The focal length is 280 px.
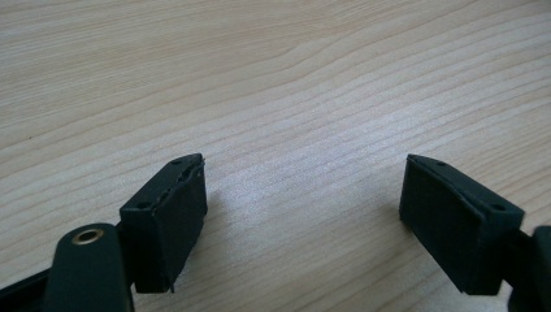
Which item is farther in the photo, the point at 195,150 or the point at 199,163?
the point at 195,150

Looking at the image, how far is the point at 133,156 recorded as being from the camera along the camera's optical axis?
0.374 ft

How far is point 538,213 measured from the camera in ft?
0.336

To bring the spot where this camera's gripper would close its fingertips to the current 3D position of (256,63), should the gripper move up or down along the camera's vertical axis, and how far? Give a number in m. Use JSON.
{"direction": "up", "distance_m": 0.053}

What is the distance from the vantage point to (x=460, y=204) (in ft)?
0.214

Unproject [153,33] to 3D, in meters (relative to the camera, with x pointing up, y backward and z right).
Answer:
(0.066, -0.152, -0.065)

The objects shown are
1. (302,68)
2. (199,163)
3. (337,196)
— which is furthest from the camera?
(302,68)

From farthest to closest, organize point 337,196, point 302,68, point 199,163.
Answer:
point 302,68 → point 337,196 → point 199,163

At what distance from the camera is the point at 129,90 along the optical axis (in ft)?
0.431

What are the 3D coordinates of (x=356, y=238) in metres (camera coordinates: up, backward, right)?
(-0.029, -0.098, 0.029)

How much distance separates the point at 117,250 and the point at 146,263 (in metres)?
0.010

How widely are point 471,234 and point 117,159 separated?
0.395 ft

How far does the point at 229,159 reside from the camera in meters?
0.113

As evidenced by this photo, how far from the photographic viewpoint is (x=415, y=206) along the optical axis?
8.3 cm

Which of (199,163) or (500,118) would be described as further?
(500,118)

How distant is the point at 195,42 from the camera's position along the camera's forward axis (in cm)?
14.8

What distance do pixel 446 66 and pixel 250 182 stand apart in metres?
0.114

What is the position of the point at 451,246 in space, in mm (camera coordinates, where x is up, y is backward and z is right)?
(-22, -69, 44)

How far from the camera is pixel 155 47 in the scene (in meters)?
0.146

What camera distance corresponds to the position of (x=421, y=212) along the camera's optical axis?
0.080 metres

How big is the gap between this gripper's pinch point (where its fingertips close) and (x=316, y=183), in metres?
0.008

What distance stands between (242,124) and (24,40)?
0.429ft

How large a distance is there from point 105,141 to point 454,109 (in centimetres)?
15.3

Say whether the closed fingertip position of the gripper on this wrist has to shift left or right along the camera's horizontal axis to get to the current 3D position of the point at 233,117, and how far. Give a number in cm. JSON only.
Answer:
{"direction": "left", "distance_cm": 2.9}

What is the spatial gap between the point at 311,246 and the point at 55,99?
131mm

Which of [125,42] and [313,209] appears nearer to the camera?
[313,209]

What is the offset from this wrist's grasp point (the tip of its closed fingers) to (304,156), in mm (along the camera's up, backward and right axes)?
(6, -1, 2)
